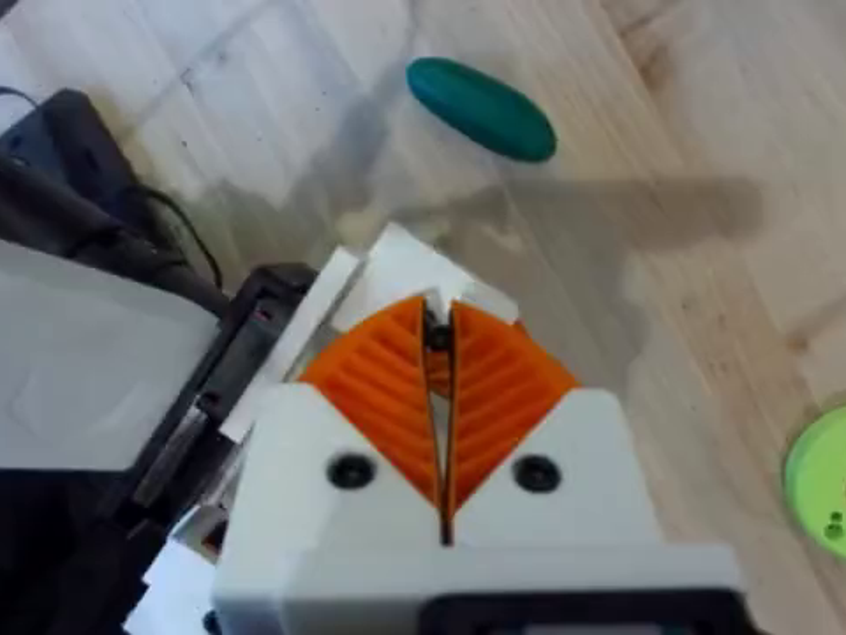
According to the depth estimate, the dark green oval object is 13 in from the camera.
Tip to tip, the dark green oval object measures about 4 in.
